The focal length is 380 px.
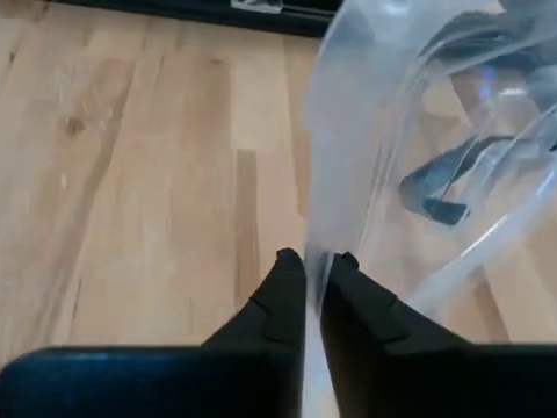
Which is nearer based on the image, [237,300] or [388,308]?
[388,308]

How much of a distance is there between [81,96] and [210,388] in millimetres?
305

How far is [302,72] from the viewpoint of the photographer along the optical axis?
34.9 centimetres

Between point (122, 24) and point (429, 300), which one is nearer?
point (429, 300)

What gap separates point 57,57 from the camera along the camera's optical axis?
0.30 meters

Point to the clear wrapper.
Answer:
[312,226]

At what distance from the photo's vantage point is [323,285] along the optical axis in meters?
0.09

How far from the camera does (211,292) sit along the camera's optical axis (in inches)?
8.67

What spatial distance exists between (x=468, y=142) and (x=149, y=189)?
28.0cm

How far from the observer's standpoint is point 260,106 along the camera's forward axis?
31.4 centimetres

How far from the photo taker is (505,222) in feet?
0.97

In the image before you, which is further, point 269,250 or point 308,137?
point 308,137

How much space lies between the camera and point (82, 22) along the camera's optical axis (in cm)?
33.2

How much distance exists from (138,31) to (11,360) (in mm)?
282

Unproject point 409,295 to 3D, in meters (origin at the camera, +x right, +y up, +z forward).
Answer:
(0.084, -0.055, 0.242)

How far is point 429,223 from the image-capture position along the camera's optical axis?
28.2 cm

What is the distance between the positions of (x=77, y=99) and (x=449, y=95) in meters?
0.34

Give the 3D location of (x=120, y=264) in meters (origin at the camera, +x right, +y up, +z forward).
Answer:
(-0.092, -0.032, 0.218)
